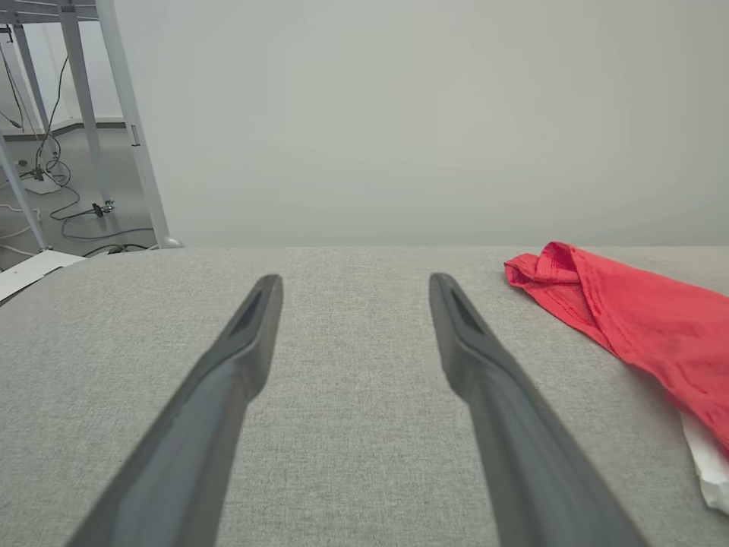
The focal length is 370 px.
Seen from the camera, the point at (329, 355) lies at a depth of 28.2 cm.
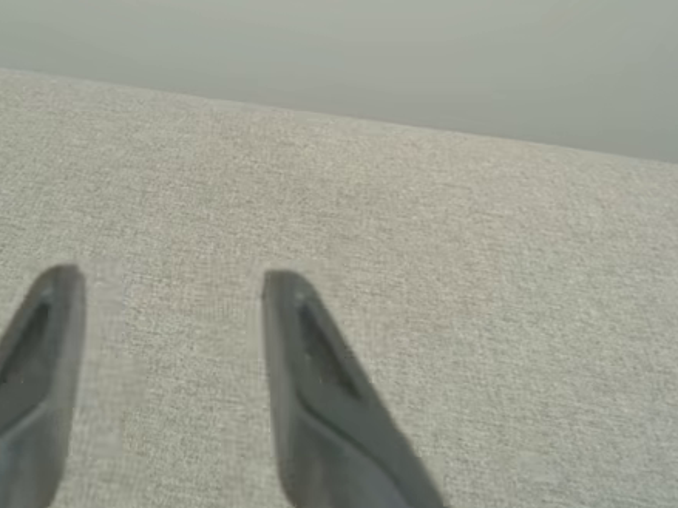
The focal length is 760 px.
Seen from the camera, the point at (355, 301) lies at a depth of 32.2 cm.
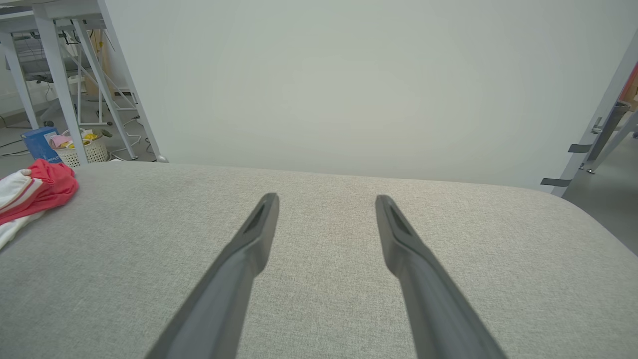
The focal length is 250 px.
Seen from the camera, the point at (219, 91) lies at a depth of 66.2 cm.
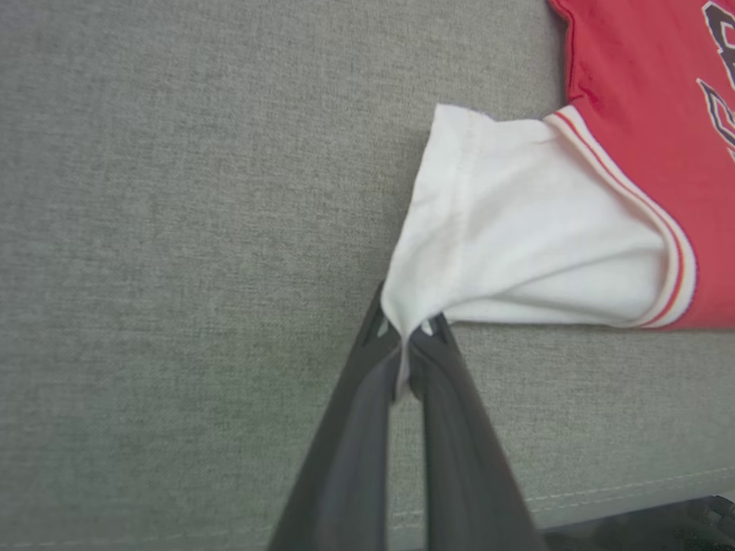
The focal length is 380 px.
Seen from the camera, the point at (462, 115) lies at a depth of 13.4 cm.
